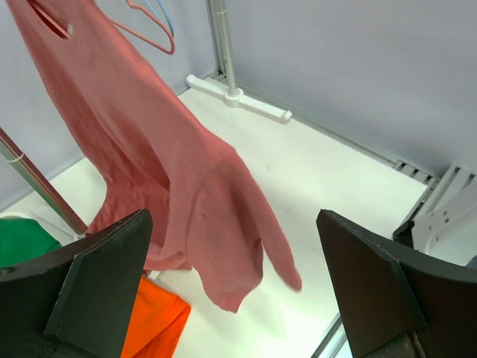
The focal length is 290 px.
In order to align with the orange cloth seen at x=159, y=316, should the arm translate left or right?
Left, as far as I can tell.
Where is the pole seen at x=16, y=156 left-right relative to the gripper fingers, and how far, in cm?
It's 32.2 cm to the left.
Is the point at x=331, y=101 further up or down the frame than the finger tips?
In the frame, the point at x=331, y=101 appears further up.
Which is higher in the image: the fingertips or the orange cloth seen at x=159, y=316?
In the image, the fingertips appear higher than the orange cloth seen at x=159, y=316.
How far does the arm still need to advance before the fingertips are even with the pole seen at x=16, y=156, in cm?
21.2 cm forward.
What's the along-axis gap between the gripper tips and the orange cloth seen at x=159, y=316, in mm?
Approx. 57 mm.
